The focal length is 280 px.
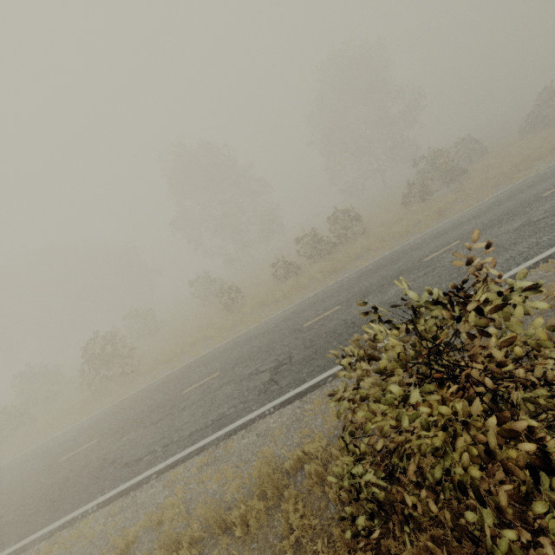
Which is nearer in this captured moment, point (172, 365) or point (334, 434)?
point (334, 434)

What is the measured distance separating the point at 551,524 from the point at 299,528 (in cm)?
370

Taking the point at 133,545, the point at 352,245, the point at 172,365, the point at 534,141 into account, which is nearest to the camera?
the point at 133,545

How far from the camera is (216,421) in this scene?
879 cm

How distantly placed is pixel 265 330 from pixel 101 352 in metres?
12.1

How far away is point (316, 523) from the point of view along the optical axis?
4.62 metres

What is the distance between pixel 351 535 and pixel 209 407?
22.6 feet

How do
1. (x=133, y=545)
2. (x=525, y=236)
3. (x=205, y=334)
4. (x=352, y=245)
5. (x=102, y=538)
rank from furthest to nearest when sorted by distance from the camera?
(x=352, y=245) → (x=205, y=334) → (x=525, y=236) → (x=102, y=538) → (x=133, y=545)

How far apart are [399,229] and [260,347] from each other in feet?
38.2

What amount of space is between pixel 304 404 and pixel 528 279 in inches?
287

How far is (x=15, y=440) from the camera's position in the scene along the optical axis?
57.8 feet

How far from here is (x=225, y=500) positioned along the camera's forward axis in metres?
6.21

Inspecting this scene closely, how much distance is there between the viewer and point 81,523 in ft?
25.4

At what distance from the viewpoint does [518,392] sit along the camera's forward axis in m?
2.57

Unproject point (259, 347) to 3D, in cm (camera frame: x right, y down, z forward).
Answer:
(-77, 304, 1209)

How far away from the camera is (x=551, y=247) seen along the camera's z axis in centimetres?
849

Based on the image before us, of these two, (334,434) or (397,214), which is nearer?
(334,434)

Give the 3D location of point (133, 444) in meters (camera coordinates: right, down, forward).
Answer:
(-5.17, 5.98, 9.95)

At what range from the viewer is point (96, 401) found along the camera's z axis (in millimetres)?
17484

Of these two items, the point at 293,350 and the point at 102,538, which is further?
the point at 293,350

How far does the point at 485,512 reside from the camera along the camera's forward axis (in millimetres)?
2633
